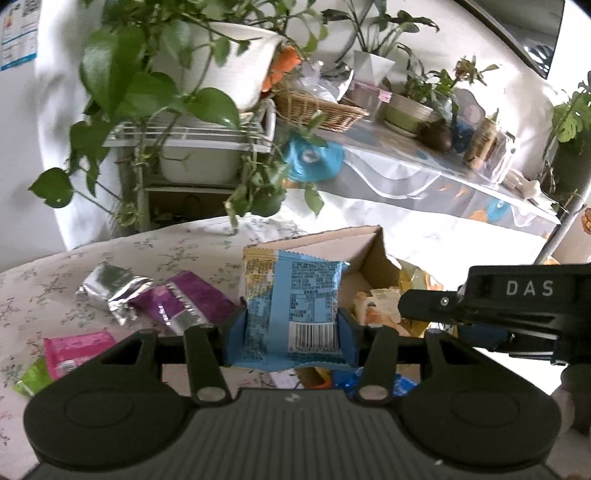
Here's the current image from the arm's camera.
### In this picture, how far from the camera is the purple packet at pixel (188,299), in m? Just the number.
0.271

### So how far away from us is pixel (217,274) in this picture, in m? Just the number.
0.356

### i need the depth for the silver packet at pixel (111,288)
(in m) Just the number.
0.264

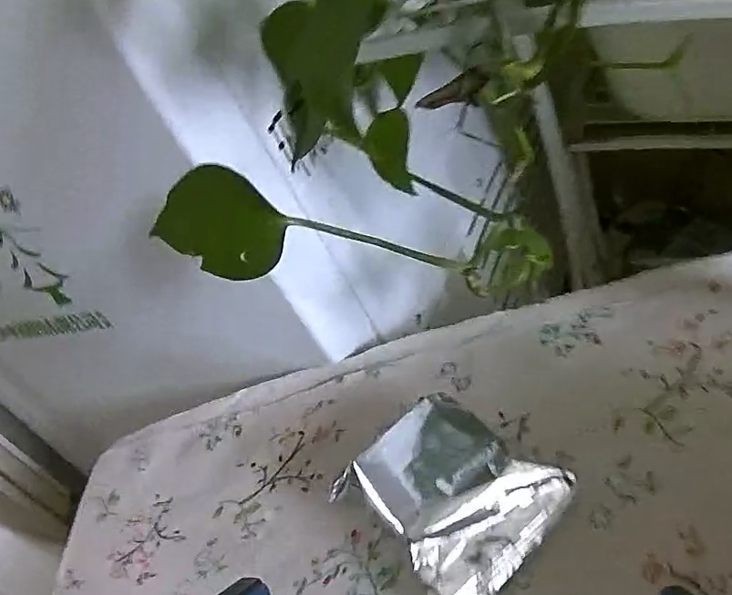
### In this picture, how far from the camera is the silver packet at pixel (458,505), in m? Just the number.
0.240

### So how far away from us is pixel (454,558) in this picture, in m? Just the number.
0.226

### i need the depth for pixel (279,241)
(in m) Just the number.
0.233

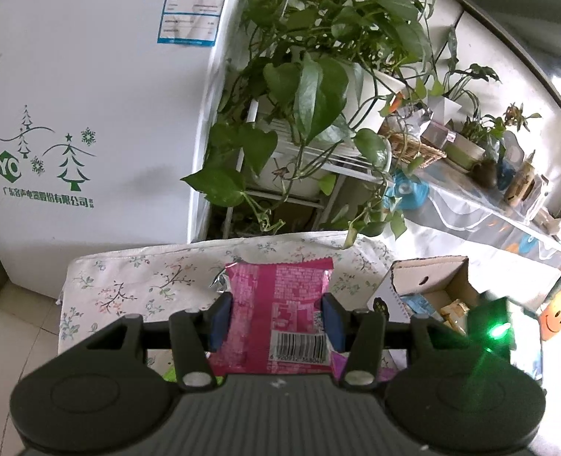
### In this picture, how far from the camera is the side table at pixel (484,214), in m? Just the number.
0.554

### So how far away from us is pixel (451,77) in this picture, in m? Just the number.
0.621

### i need the depth for the white freezer at pixel (78,115)
(in m) Just the number.
0.254

